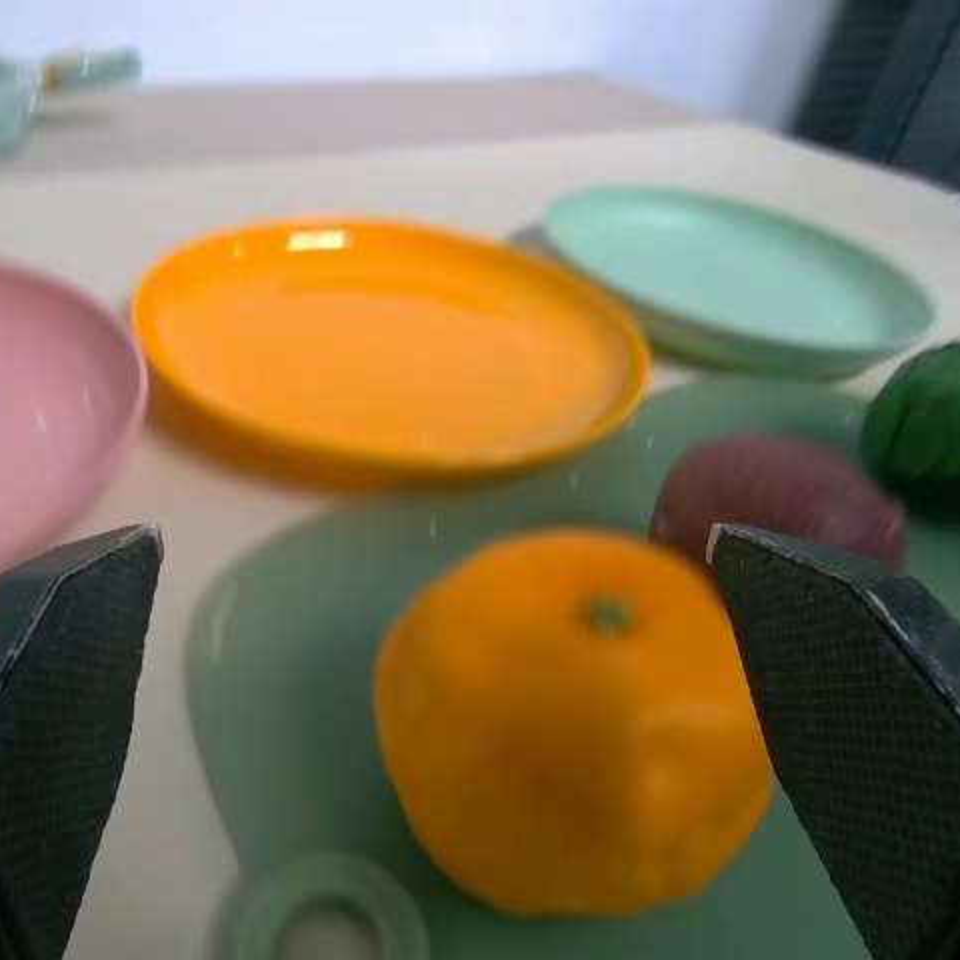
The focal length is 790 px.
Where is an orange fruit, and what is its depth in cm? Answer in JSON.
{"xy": [577, 765], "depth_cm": 11.9}
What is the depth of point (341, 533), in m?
0.224
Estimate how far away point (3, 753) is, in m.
0.062
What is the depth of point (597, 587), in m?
0.135
